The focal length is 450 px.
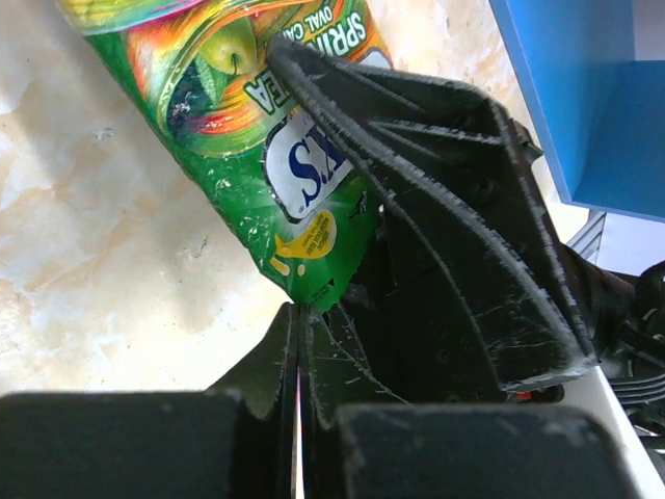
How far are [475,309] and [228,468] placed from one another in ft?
0.359

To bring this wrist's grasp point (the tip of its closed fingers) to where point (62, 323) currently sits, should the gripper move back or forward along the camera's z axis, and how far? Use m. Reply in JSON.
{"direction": "forward", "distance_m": 0.024}

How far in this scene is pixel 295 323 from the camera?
115 millimetres

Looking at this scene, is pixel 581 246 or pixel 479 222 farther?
pixel 581 246

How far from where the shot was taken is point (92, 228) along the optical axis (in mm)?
172

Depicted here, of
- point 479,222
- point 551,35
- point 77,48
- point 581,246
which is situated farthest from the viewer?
point 581,246

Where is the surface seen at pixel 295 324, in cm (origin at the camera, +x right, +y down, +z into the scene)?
(-1.0, 1.9, 11.4)

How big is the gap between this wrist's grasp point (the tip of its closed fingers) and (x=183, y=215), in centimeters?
8.4

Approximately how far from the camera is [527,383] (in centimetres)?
12.2

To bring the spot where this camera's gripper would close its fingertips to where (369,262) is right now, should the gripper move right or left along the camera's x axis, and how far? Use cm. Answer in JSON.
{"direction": "right", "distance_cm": 2.4}

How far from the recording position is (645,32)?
566mm

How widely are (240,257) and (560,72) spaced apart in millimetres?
364

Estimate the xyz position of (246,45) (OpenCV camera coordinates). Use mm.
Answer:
(-25, -60, 130)

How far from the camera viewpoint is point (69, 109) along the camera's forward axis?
154 millimetres

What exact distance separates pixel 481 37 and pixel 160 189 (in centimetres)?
27.0

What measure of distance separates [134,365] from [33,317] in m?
0.052

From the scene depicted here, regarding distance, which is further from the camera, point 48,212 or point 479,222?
point 48,212

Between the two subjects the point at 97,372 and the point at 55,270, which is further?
the point at 97,372

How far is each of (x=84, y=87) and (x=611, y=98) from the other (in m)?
0.589

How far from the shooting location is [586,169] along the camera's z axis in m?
0.559

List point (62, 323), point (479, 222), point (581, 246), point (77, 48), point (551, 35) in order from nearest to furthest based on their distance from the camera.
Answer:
1. point (479, 222)
2. point (77, 48)
3. point (62, 323)
4. point (551, 35)
5. point (581, 246)

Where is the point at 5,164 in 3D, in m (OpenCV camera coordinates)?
(-0.112, -0.029, 0.145)

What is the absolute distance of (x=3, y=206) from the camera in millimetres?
147

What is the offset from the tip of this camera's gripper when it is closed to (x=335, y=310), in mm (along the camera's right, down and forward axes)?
(12, 2, 10)

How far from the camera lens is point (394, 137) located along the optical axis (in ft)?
0.460

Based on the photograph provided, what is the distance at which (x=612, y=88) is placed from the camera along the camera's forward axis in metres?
0.547

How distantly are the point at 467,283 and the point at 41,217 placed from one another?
150 mm
